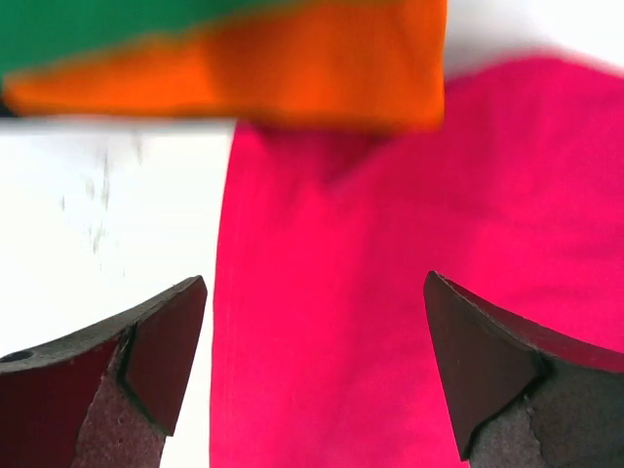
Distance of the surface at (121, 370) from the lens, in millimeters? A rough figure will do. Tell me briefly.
Its depth is about 85 millimetres.
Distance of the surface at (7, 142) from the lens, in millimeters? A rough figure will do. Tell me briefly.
Its depth is about 263 millimetres.
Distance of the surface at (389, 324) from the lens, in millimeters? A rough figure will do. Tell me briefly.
Its depth is about 306 millimetres.
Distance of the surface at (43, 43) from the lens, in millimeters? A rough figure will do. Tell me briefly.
Its depth is about 145 millimetres.
